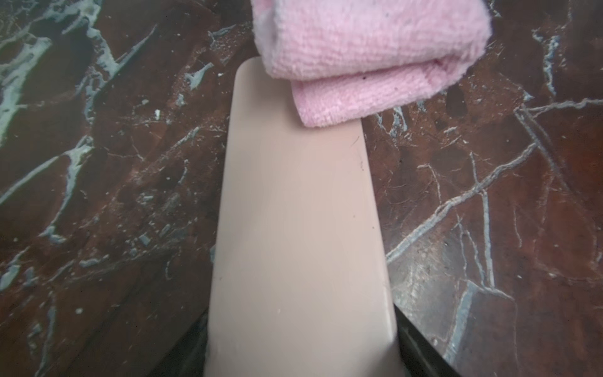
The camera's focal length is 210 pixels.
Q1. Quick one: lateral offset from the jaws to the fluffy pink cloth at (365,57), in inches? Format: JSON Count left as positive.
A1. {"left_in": -0.9}

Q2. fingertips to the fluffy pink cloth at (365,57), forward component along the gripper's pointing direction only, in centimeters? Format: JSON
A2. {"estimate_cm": 2.5}

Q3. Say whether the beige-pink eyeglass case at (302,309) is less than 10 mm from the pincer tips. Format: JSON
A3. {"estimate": false}

